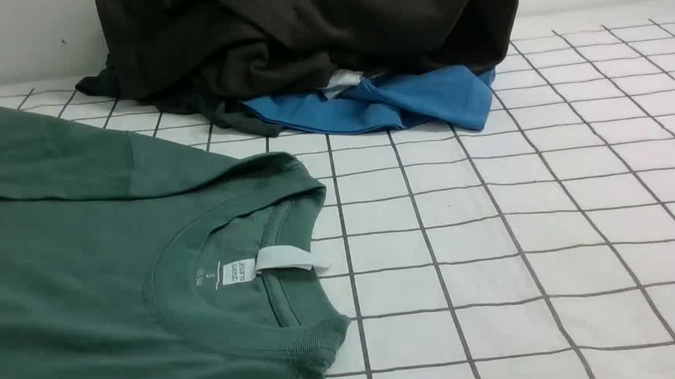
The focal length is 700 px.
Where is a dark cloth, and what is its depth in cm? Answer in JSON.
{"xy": [250, 28], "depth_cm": 57.0}
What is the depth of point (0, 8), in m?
0.702
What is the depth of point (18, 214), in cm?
47.9
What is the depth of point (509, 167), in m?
0.480
